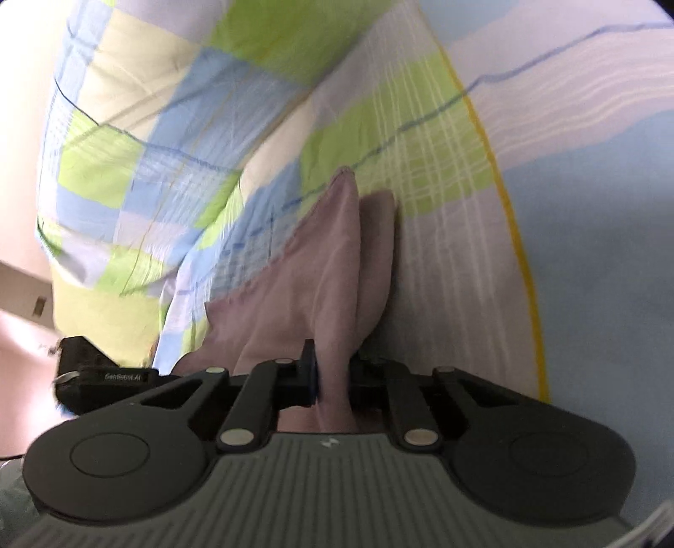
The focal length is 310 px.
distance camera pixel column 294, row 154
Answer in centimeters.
about 30.0cm
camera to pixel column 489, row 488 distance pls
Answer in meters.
about 0.038m
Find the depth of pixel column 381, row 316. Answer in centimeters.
about 14.0cm
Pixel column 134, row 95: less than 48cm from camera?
yep
